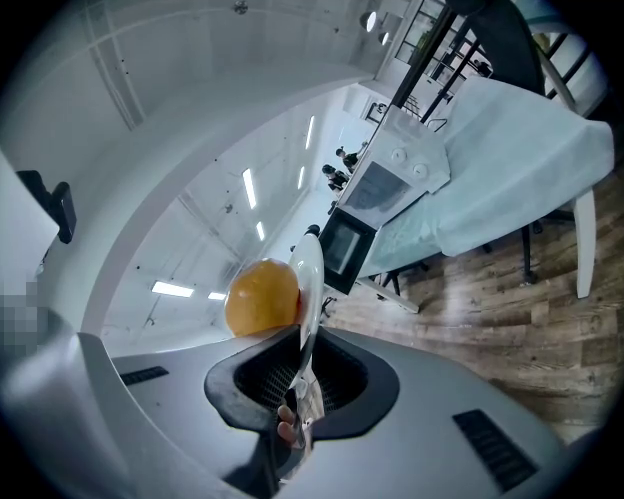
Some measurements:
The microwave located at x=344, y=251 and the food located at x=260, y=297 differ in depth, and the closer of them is the food.
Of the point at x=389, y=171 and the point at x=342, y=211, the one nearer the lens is the point at x=389, y=171.
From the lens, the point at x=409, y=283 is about 128.3 centimeters away.
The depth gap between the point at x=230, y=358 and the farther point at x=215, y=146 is 96.8 centimeters.
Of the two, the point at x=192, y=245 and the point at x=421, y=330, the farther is the point at x=192, y=245.
